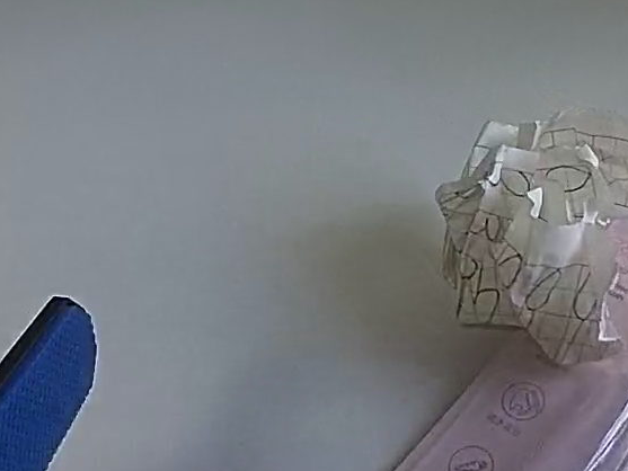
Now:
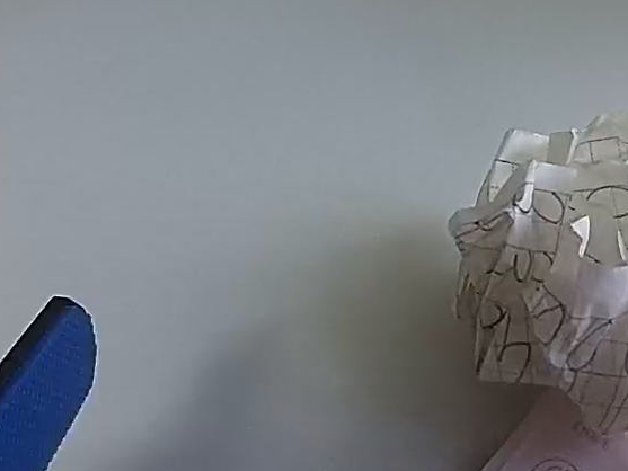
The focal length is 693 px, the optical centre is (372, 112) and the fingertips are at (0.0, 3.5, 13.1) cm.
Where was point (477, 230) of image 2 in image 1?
[456, 198]
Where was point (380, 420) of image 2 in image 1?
[374, 357]
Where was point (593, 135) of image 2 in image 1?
[554, 127]
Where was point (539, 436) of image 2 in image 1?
[509, 365]
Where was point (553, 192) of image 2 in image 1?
[519, 171]
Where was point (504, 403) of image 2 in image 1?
[480, 341]
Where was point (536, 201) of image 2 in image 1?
[504, 177]
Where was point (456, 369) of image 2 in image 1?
[440, 313]
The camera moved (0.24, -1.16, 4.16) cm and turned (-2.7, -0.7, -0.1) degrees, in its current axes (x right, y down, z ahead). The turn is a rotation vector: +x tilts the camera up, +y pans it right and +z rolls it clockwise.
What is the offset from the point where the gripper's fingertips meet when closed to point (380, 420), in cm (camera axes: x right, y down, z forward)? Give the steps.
Match in image 1: (374, 357)
Lens distortion: too large to triangulate
Depth ≈ 15.2 cm
Right of the camera ≈ 0.2 cm
Down from the camera ≈ 7.3 cm
Offset = (right, down, depth) − fingertips = (0.2, 7.3, 15.2) − (0.0, 3.5, 13.1) = (0.2, 3.8, 2.1) cm
Between the fingers? no
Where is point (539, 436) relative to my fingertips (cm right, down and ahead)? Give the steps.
Match in image 1: (509, 365)
Lens distortion: too large to triangulate
Depth ≈ 13.9 cm
Right of the camera ≈ 3.7 cm
Down from the camera ≈ 7.2 cm
Offset = (right, down, depth) − fingertips = (3.7, 7.2, 13.9) − (0.0, 3.5, 13.1) = (3.7, 3.7, 0.8) cm
Between the fingers? no
